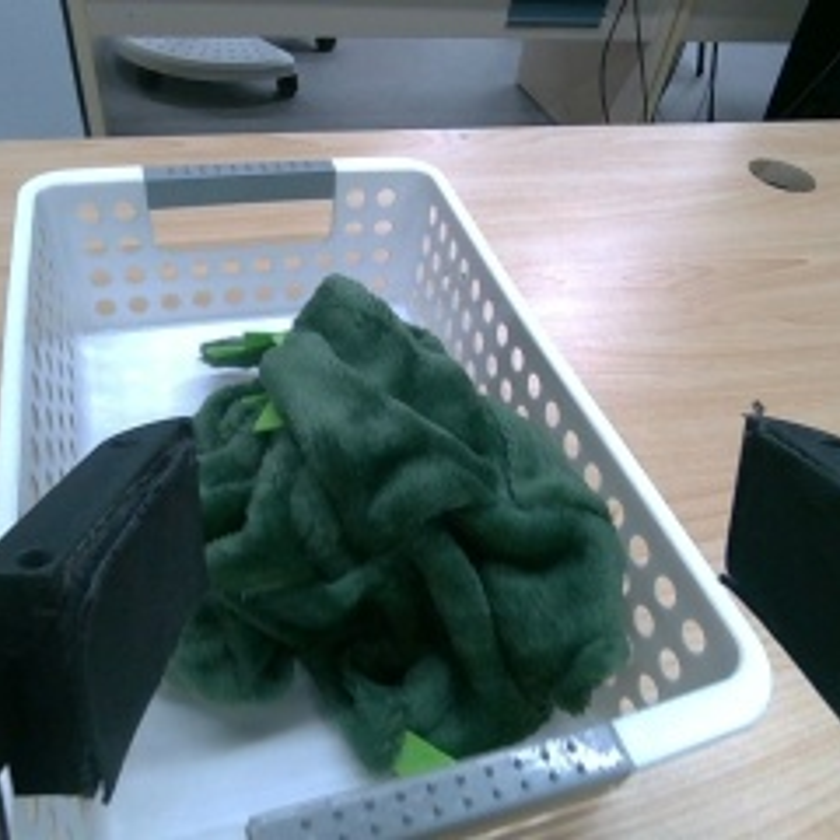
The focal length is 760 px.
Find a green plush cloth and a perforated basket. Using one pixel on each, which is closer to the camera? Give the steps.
Green plush cloth: pixel (418, 544), depth: about 20.9 cm
Perforated basket: pixel (124, 295), depth: about 33.4 cm
Compare the depths: 20.9 < 33.4
Answer: green plush cloth
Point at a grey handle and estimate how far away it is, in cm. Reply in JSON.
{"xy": [211, 183], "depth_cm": 31.2}
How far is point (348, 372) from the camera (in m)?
0.221
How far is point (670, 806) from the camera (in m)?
0.228
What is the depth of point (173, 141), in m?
0.483
